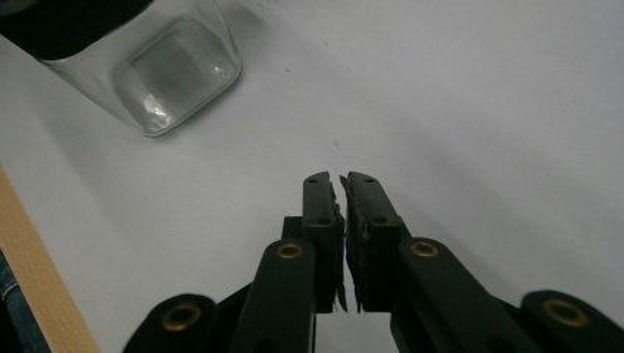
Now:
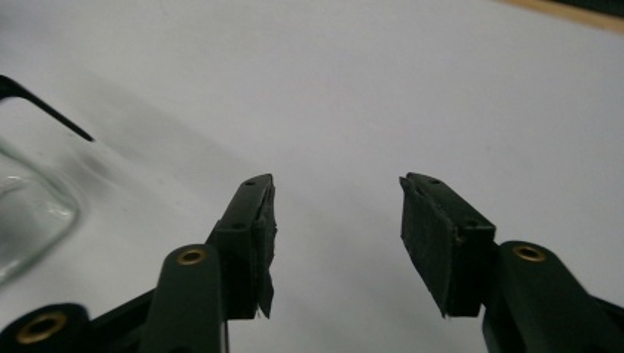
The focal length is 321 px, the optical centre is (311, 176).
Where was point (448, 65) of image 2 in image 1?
out of view
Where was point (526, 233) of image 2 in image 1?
out of view
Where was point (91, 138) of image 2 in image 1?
out of view
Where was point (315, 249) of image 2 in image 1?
[513, 143]
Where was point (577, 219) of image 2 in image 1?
out of view
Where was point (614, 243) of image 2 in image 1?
out of view
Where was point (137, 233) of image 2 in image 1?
[304, 97]
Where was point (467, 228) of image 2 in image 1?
on the gripper
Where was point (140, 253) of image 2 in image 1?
[308, 119]
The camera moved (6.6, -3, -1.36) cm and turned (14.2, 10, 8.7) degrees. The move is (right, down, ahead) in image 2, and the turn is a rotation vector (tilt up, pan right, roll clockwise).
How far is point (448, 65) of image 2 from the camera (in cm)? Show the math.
Same point in image 1: out of view, so can't triangulate
Estimated depth ≈ 25.9 cm
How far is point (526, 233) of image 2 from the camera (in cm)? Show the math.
Same point in image 1: out of view, so can't triangulate
Estimated depth ≈ 18.3 cm
